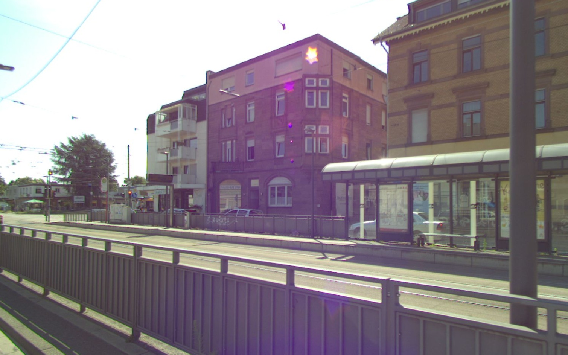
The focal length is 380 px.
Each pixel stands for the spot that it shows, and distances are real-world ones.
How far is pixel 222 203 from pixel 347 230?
21521 millimetres

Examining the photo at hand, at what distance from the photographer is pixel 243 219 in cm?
1941

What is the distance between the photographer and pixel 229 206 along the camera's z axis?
34933mm

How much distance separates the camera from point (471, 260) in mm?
9946

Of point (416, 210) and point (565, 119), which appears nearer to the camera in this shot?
point (416, 210)

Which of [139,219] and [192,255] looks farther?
[139,219]

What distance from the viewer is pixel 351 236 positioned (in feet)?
49.4

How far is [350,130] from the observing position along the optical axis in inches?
1266

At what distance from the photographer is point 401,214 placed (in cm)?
1367

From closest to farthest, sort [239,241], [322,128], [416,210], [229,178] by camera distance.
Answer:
1. [416,210]
2. [239,241]
3. [322,128]
4. [229,178]

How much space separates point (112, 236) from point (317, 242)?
12694 millimetres

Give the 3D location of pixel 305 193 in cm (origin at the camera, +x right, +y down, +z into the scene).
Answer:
(168, 124, 2918)

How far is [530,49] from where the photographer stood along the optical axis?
1706 mm

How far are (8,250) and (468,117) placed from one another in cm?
2252

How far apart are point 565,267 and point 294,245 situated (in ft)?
27.2

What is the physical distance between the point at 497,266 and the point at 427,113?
1532 cm

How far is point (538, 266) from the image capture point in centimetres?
891

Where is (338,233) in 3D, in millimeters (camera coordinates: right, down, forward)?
(2262, 2288, 15482)

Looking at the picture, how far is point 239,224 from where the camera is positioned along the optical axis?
19.7 m

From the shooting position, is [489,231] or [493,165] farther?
[489,231]

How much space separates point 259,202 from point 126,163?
17948 millimetres

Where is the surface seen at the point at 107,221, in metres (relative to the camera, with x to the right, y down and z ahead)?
(-13.86, 3.42, 29.62)

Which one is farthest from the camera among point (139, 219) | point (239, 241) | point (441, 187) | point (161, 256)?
point (139, 219)
